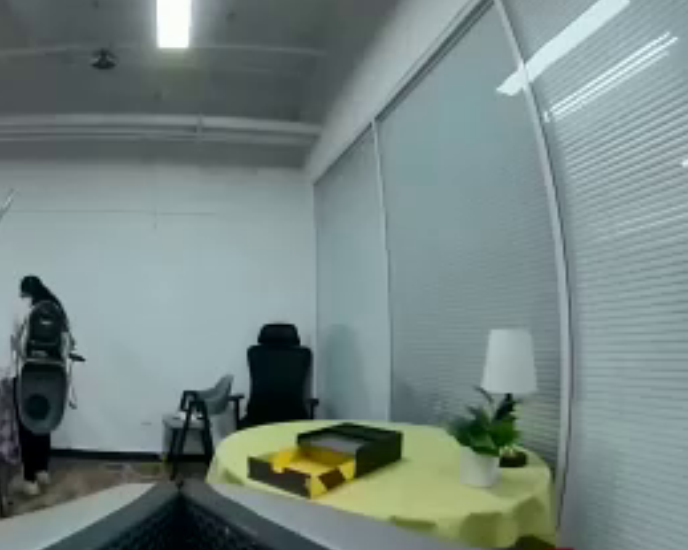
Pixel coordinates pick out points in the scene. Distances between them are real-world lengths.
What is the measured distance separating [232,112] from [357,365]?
7.918 ft

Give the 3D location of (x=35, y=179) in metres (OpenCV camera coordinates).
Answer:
(-2.610, -0.887, 2.734)

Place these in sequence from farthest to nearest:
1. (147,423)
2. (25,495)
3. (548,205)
(147,423), (25,495), (548,205)

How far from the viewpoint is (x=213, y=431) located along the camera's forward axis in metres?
3.041

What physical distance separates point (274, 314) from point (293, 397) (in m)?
0.713

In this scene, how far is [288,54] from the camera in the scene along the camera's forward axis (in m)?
3.183

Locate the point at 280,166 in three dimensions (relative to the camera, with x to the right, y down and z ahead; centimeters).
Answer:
(-54.6, -100.3, 363.6)

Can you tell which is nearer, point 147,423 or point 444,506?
point 444,506

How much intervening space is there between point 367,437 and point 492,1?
166.6cm

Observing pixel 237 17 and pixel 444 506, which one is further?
pixel 237 17

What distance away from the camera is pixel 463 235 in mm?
1785

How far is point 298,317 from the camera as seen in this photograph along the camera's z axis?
343.3cm

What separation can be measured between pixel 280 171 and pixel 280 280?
1015 mm

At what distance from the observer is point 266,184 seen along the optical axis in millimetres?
3553

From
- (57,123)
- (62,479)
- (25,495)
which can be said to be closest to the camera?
(25,495)

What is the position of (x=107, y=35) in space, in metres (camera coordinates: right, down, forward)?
(-1.888, -2.163, 2.767)

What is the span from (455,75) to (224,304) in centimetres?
237.1

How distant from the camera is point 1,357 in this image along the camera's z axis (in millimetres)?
2416

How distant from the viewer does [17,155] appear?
8.791ft

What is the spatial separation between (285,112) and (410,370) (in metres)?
2.605

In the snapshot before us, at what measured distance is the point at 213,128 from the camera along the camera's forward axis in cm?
296.7

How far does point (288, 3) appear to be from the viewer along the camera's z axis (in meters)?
2.899

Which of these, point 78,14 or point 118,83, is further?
point 118,83
